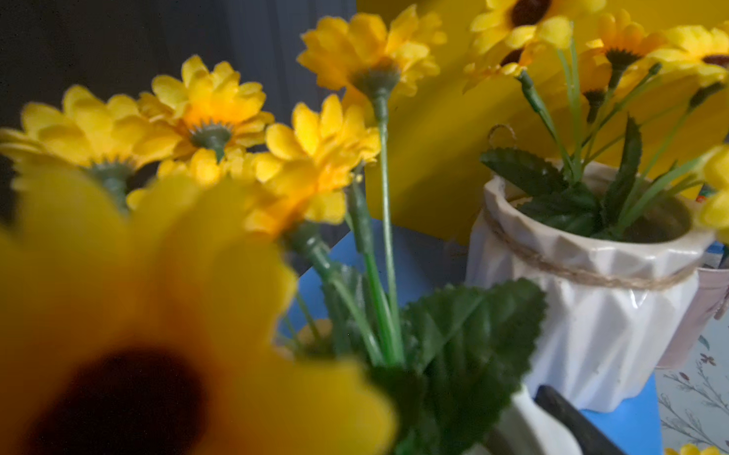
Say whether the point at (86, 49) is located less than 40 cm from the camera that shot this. Yes.
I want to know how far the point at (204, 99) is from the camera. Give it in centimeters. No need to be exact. 12 cm.
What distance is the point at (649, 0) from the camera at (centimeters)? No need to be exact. 14 cm.
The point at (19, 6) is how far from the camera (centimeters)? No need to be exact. 18 cm.
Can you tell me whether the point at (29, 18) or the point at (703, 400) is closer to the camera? The point at (29, 18).
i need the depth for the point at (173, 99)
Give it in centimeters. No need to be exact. 12 cm.
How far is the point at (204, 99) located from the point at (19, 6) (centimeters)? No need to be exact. 16 cm.
